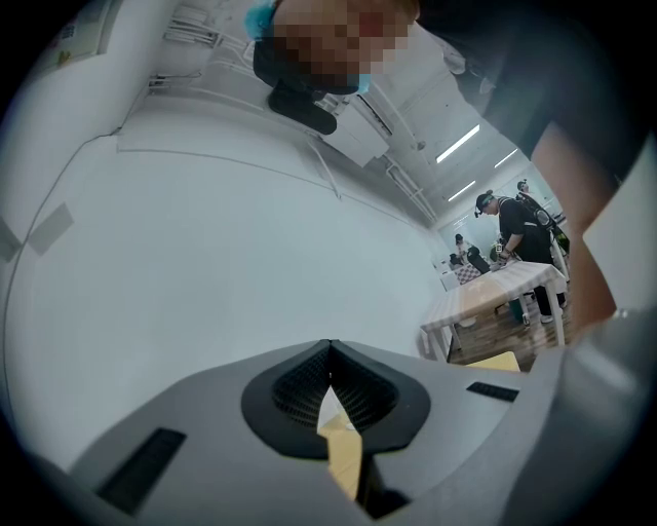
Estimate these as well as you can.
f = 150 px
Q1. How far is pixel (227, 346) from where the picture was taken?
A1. About 39.2cm

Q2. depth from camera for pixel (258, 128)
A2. About 115.5cm

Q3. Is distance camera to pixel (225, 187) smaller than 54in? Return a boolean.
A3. True

